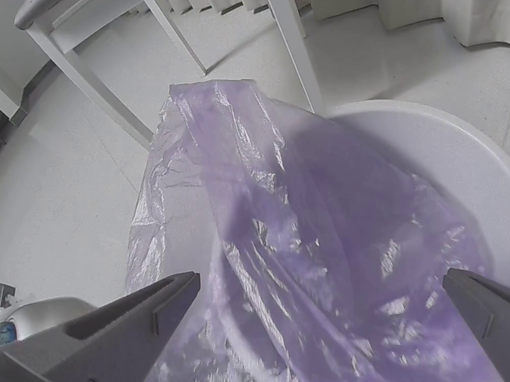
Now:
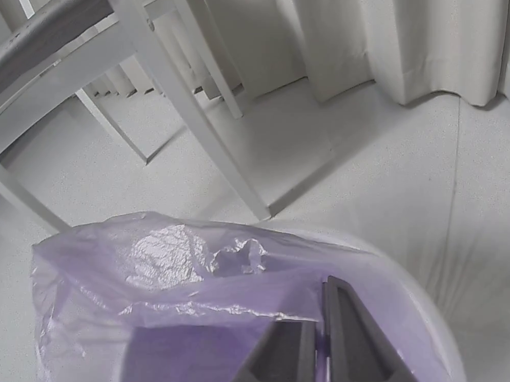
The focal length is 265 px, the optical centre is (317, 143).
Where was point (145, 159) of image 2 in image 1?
[205, 70]
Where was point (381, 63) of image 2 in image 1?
[453, 2]
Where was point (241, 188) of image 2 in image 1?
[314, 95]
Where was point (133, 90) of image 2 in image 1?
[189, 7]
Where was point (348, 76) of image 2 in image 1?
[419, 9]
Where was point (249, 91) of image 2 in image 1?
[317, 13]
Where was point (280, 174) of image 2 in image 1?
[342, 93]
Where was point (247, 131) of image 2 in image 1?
[311, 51]
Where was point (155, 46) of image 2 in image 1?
out of view
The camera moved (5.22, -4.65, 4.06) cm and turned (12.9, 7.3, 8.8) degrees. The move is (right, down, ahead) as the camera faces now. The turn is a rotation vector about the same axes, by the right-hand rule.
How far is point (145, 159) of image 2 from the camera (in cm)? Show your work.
Match in image 1: (205, 70)
Lens distortion: too large to triangulate
Depth ≈ 72.8 cm
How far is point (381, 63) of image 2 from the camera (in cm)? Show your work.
Match in image 1: (453, 2)
Lens distortion: too large to triangulate
Depth ≈ 58.1 cm
